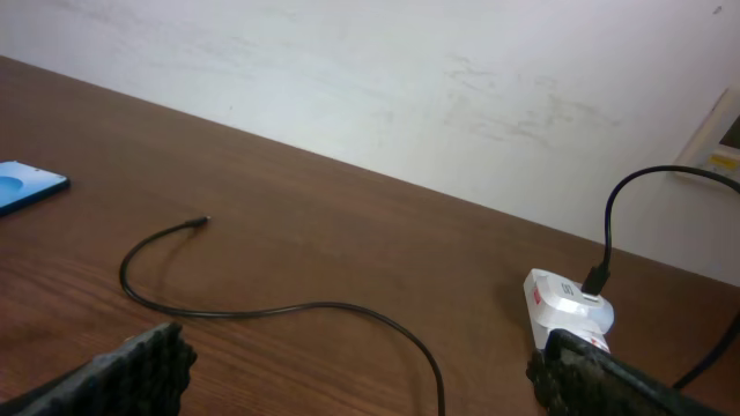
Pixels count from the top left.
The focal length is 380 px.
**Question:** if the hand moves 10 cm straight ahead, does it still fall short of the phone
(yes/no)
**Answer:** Yes.

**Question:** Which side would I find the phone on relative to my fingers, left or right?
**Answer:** Left.

